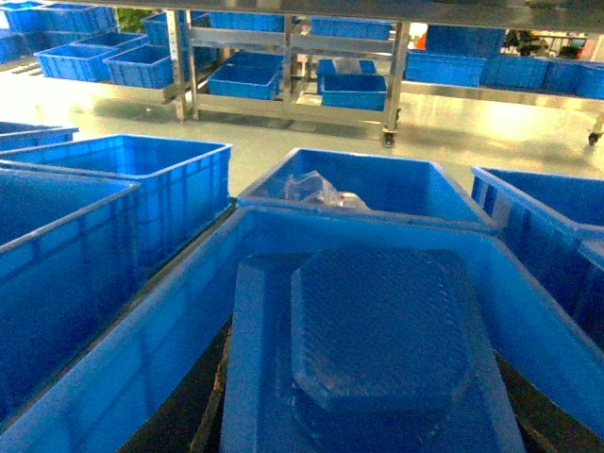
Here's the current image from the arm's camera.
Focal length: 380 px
> farther from camera: pixel (554, 345) or the open blue bin at (132, 350)?
[A] pixel (554, 345) [B] the open blue bin at (132, 350)
A
> Tell me which of pixel (242, 226) and pixel (478, 172) sits nearer to the lens.
[A] pixel (478, 172) [B] pixel (242, 226)
B
> Is the separation between pixel (444, 176) and the camera under 100 cm?
[A] Yes [B] No
A
